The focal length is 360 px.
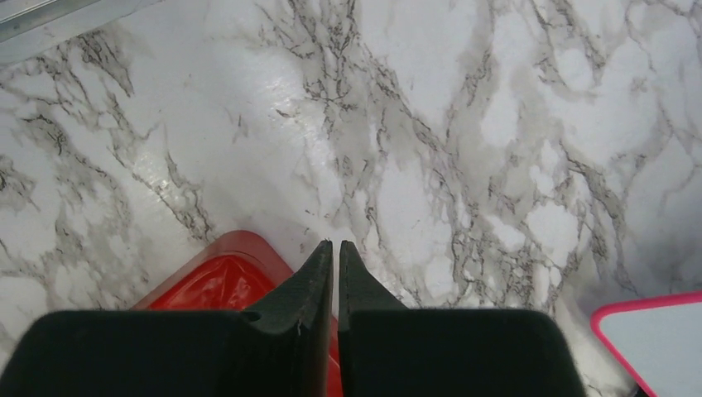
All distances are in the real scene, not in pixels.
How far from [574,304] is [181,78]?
34.3cm

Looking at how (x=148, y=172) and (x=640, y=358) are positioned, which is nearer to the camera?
(x=148, y=172)

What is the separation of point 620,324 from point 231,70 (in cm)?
32.9

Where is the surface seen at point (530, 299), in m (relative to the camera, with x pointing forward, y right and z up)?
(0.290, 0.143, -0.079)

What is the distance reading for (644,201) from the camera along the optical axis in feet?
0.979

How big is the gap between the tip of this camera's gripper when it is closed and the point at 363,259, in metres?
0.111

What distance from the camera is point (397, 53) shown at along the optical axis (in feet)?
0.792

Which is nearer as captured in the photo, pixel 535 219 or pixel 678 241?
pixel 535 219

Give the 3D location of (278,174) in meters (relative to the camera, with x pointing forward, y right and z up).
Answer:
(0.237, -0.050, 0.019)

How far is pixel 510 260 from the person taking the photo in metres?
0.281

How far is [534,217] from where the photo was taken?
0.280 meters

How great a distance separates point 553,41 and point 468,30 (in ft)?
0.226

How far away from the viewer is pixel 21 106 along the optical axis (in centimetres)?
20.4

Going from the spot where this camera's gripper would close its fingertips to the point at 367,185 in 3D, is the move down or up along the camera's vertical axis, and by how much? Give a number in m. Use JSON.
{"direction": "up", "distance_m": 0.031}

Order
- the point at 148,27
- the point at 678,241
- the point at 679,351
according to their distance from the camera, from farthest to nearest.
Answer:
the point at 678,241 > the point at 679,351 > the point at 148,27

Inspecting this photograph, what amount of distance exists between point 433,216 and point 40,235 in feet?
0.830

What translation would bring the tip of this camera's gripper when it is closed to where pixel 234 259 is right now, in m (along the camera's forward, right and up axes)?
(0.030, -0.053, -0.009)

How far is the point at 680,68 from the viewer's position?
0.943ft

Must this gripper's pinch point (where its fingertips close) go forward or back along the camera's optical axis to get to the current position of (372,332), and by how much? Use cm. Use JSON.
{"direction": "back", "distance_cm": 11.4}

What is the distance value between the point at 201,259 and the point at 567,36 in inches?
11.94

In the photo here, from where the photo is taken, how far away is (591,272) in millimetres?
298

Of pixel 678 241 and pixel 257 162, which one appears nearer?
pixel 257 162

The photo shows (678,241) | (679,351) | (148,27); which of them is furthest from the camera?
(678,241)

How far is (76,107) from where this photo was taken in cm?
20.9

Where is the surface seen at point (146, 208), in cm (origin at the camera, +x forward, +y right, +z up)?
(22.4, -13.1, -0.4)

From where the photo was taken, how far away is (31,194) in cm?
21.1

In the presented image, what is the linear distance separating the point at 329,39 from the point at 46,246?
0.217 metres
